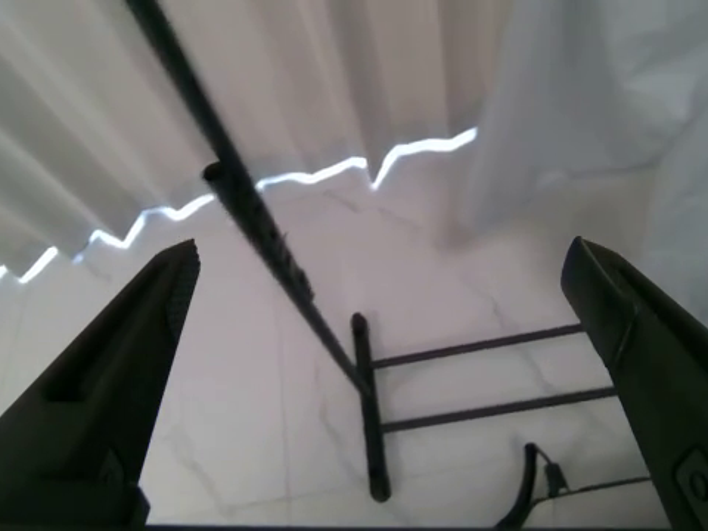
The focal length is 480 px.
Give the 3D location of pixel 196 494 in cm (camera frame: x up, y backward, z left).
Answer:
(-49.3, -101.3, 33.7)

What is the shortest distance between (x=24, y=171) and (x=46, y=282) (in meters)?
0.361

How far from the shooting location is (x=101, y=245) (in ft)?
4.720

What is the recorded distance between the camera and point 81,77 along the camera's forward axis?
1040mm

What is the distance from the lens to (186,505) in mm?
1007

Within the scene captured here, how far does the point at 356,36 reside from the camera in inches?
42.69

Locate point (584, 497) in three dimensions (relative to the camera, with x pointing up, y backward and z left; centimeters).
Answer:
(-42.7, -88.2, -42.3)

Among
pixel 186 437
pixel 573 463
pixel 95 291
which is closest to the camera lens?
pixel 573 463

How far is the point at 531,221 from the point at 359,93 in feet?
1.749

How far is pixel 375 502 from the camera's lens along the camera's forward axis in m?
0.941

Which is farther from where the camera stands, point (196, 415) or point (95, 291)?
point (95, 291)

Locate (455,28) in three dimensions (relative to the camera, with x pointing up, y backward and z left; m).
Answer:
(0.542, -1.107, -0.231)

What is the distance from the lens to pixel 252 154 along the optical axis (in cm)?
132.9

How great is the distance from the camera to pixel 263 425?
1.064 metres

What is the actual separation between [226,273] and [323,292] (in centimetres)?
28.6

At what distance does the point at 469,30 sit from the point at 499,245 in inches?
20.04

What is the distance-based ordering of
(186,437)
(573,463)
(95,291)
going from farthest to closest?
(95,291) → (186,437) → (573,463)

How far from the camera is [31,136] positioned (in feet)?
3.701

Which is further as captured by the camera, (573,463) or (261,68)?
(261,68)

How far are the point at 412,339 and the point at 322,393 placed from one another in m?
0.236

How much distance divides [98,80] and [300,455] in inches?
36.80

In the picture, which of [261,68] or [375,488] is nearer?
[375,488]

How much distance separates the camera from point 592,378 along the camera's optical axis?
3.223 feet
